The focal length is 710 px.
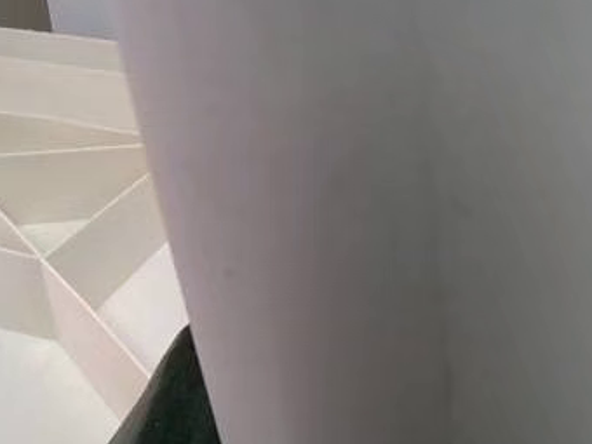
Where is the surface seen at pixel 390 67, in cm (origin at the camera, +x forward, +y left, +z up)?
(4.8, -0.7, 1.1)

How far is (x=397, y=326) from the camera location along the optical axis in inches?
2.13

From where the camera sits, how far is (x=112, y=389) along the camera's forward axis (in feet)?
0.630

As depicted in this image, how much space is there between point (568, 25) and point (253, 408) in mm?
37

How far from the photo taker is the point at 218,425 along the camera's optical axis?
0.061 meters

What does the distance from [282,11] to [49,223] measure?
222 millimetres

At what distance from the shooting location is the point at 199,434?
0.063 metres

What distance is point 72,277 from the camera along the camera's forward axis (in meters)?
0.223

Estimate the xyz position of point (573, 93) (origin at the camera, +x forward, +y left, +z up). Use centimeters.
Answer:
(5.0, -2.0, 0.9)

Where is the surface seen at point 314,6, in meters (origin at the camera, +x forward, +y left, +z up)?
(0.048, -0.001, 0.015)

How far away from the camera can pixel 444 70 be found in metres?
0.048

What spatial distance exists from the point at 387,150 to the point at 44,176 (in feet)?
0.753

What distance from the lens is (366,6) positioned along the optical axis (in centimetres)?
4.7

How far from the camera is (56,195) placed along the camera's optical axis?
10.14 inches

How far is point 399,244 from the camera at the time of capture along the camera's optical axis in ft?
0.172
